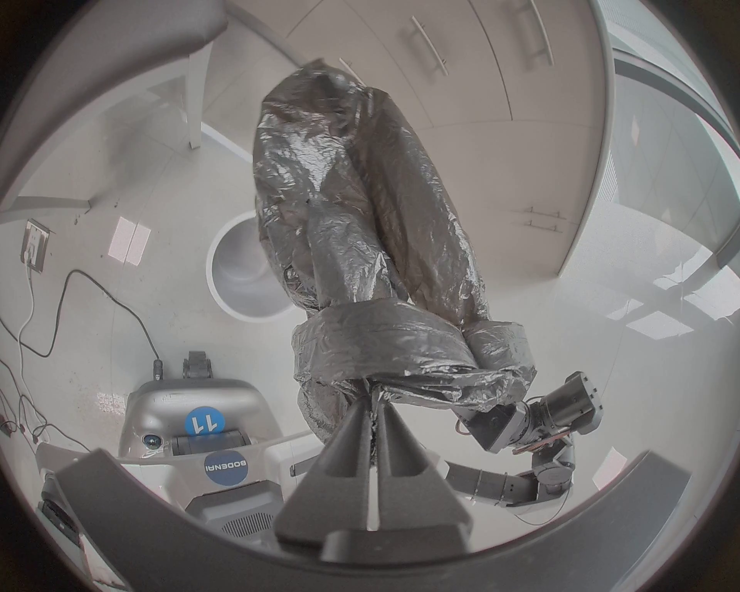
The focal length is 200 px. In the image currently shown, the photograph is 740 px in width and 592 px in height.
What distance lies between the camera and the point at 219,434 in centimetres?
33.7

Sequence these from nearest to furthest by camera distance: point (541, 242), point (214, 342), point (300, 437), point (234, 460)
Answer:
1. point (234, 460)
2. point (300, 437)
3. point (214, 342)
4. point (541, 242)

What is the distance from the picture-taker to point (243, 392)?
43.1 centimetres

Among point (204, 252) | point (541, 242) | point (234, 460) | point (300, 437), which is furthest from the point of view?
point (541, 242)

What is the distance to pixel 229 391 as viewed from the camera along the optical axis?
1.322ft

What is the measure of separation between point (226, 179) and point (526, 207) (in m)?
0.947

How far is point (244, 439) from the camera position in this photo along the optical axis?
34.9 cm

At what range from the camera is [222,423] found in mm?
365

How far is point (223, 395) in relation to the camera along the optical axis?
1.270 ft

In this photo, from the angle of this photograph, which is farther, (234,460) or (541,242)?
(541,242)

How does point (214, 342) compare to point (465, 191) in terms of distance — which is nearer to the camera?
point (214, 342)

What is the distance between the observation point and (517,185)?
49.0 centimetres

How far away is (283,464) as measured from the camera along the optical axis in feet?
1.016

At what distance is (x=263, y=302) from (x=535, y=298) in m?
1.140

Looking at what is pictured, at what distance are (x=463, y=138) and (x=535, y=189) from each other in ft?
0.887

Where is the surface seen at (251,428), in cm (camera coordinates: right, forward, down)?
(-32.1, 43.1, 36.1)

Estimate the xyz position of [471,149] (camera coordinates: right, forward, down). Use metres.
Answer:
(0.301, 0.465, -0.428)

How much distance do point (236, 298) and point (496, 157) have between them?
31.10 inches

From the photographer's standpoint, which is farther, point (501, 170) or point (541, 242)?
point (541, 242)

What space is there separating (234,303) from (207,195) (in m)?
0.319

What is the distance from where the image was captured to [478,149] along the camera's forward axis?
453 mm

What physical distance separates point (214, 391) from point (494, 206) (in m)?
1.051

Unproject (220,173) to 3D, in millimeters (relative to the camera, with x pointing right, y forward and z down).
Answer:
(-403, 410, -331)
